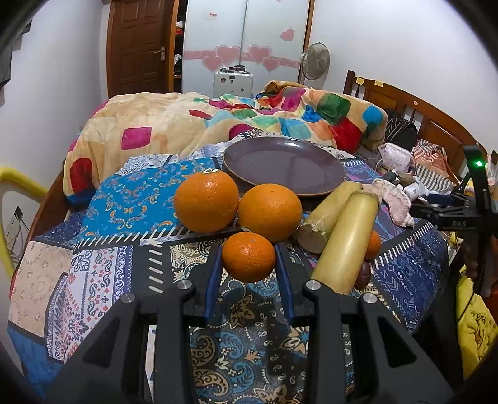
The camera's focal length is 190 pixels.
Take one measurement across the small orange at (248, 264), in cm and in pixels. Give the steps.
True size ≈ 3.0 cm
Endpoints: (248, 231), (248, 282)
Size in pixels = 282 - 231 = 51 px
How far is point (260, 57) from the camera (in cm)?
166.9
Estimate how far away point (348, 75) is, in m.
1.302
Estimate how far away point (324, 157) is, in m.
0.321
